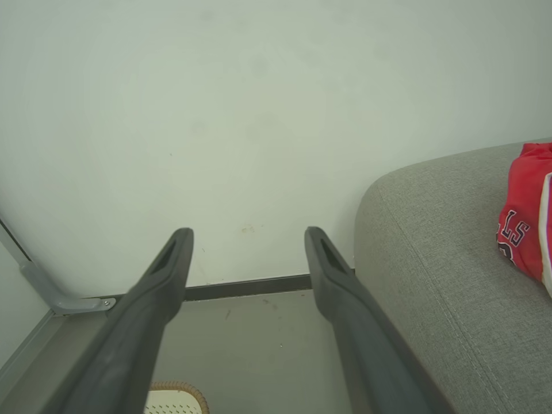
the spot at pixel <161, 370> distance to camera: 62.0 cm
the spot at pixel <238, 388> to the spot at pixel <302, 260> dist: 32.1 cm
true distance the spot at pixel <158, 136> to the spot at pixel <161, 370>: 53.1 cm
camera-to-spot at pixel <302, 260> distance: 70.5 cm
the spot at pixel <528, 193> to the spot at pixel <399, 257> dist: 14.2 cm
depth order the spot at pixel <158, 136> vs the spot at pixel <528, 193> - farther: the spot at pixel <158, 136>
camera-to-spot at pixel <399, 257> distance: 33.8 cm
